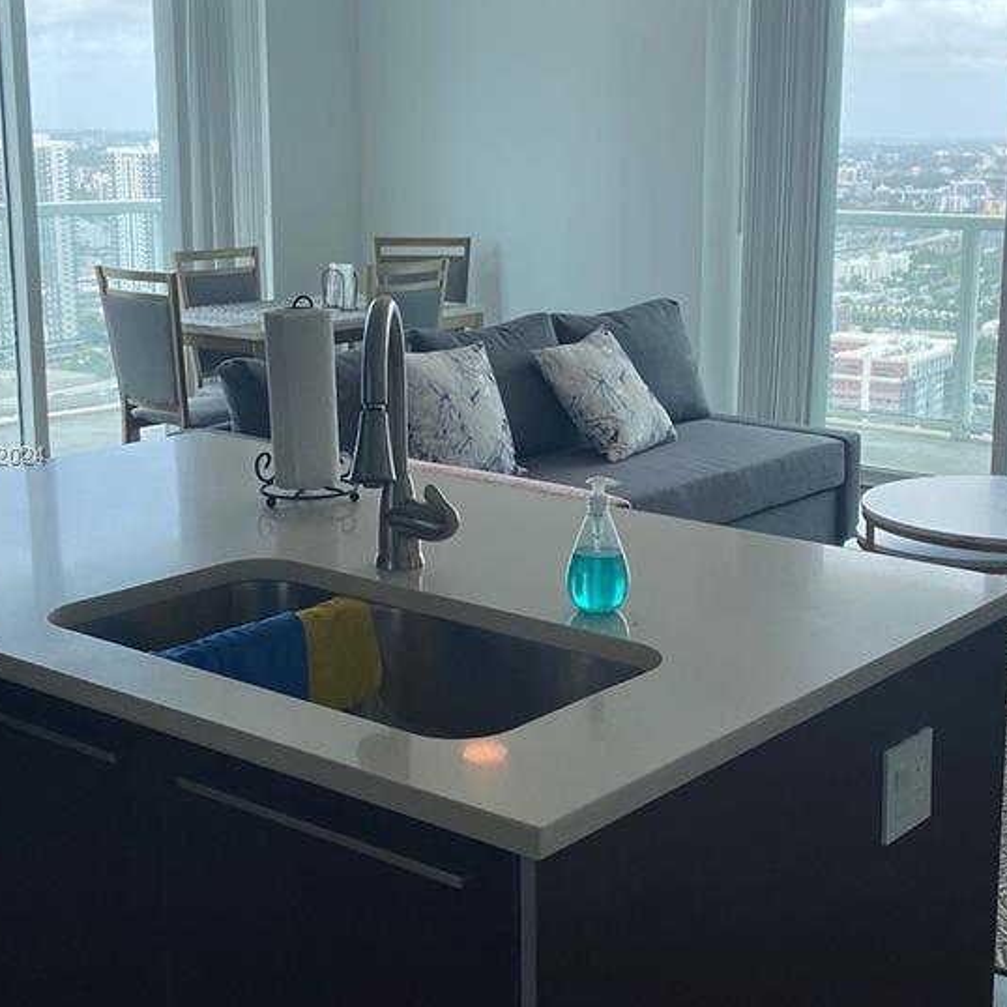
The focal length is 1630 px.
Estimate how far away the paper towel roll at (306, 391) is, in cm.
254.5
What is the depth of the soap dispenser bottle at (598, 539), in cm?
196.9
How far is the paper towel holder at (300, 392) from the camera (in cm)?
259.0
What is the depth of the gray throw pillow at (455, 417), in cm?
447.7
